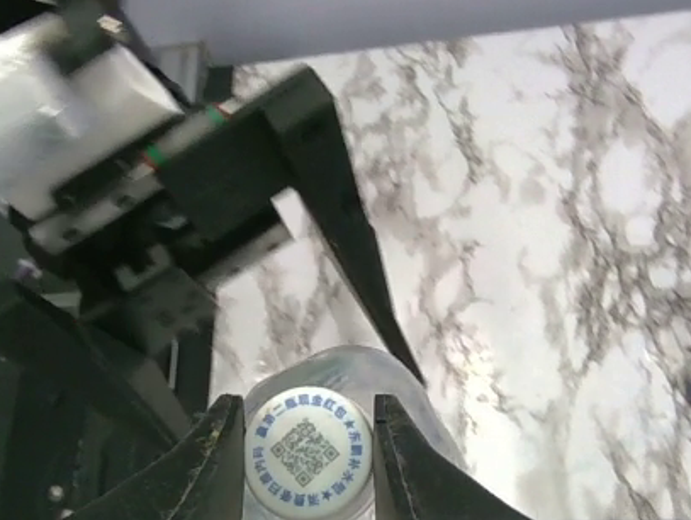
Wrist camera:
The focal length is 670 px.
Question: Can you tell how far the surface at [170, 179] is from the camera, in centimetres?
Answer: 21.4 cm.

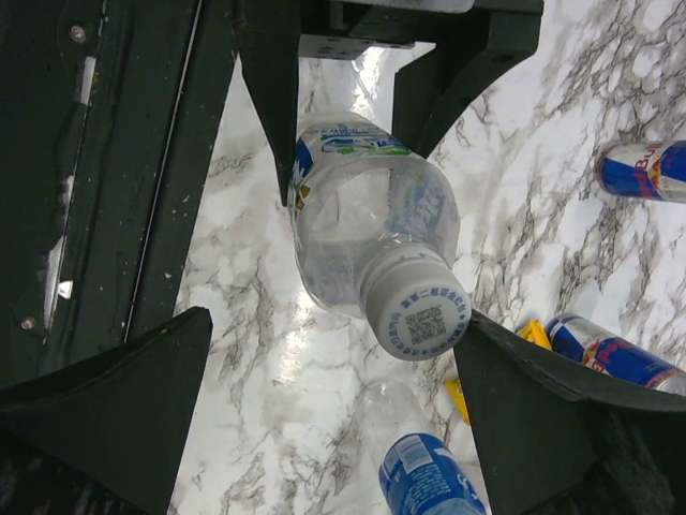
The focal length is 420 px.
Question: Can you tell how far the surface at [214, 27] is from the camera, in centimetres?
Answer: 33.5 cm.

